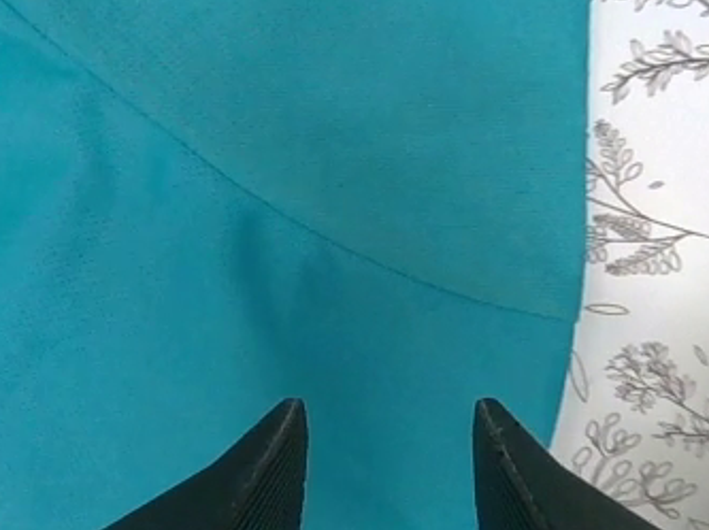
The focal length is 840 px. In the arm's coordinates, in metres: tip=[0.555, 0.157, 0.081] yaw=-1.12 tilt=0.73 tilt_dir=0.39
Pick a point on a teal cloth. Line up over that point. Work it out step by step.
Teal cloth: pixel (118, 152)
Where the gripper would land: (378, 351)
Gap right in the image ≈ -0.061 m
Gap up in the image ≈ 0.048 m
Image right, in the arm's axes = (cos(yaw), sin(yaw)) = (cos(-1.12), sin(-1.12)) = (0.436, -0.900)
Image up, in the arm's axes = (-sin(yaw), cos(yaw)) = (0.900, 0.436)
Move = gap right × image right + gap up × image up = -0.061 × (0.436, -0.900) + 0.048 × (0.900, 0.436) = (0.017, 0.076) m
Goal = tip + move = (0.555, 0.157) + (0.017, 0.076) = (0.572, 0.233) m
Length of the move = √(0.017² + 0.076²) = 0.078 m
Lined up to begin with (within 0.02 m)? 0.078 ≥ 0.02, so no
